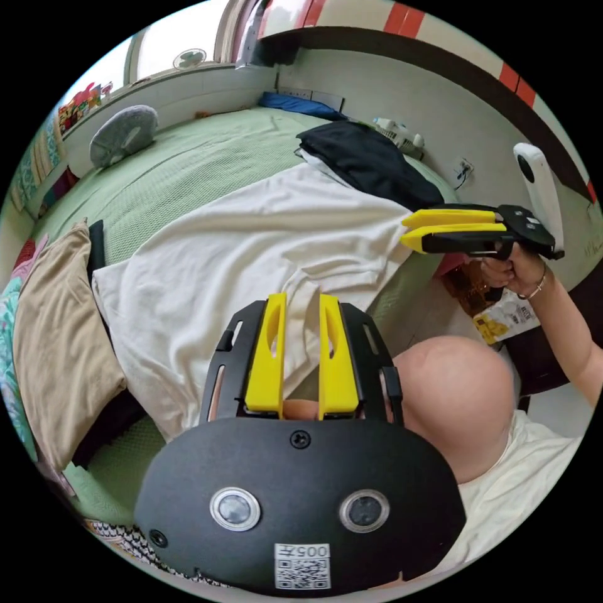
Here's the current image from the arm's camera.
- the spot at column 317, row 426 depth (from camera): 50 millimetres
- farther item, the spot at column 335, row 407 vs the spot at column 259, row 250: the spot at column 259, row 250
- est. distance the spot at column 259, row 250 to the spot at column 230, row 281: 64 millimetres
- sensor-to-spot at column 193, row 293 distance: 225 millimetres
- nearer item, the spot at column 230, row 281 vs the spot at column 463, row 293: the spot at column 230, row 281
